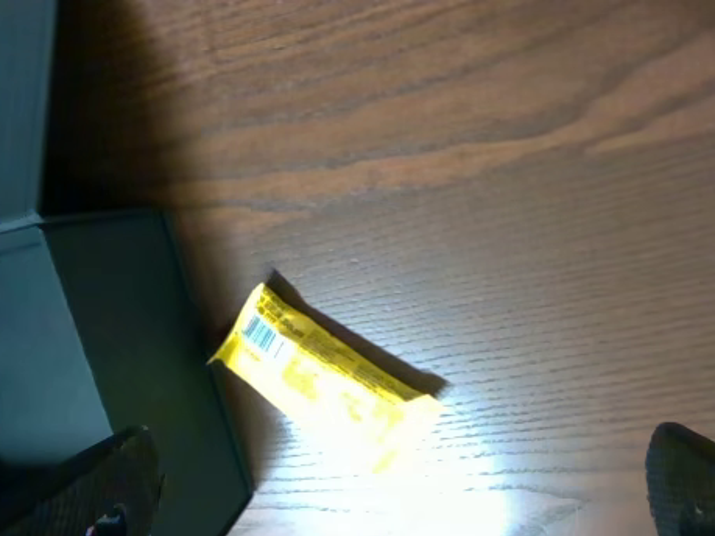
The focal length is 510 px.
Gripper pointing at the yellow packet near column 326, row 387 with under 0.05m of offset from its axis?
No.

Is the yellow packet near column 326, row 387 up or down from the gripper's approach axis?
Down.

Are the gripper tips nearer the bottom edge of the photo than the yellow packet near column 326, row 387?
Yes.

